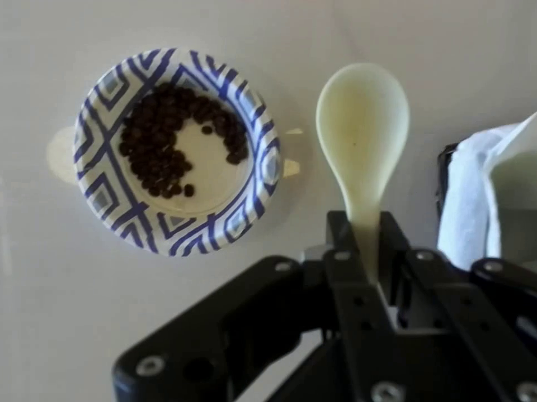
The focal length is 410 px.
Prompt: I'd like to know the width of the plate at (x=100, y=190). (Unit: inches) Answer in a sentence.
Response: To fit around the plate at (x=100, y=190), the fingers should spread 5.9 in.

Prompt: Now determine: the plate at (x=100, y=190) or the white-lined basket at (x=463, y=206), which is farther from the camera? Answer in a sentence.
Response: When the plate at (x=100, y=190) and the white-lined basket at (x=463, y=206) are compared by camera distance, the farther is the plate.

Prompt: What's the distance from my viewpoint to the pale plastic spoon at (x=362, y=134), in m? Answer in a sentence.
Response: The estimated depth of the pale plastic spoon at (x=362, y=134) from the camera is 0.160 m.

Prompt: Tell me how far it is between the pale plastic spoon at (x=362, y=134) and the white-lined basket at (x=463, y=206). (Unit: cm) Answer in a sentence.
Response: Measured point to point, the pale plastic spoon at (x=362, y=134) and the white-lined basket at (x=463, y=206) are 10.7 cm apart.

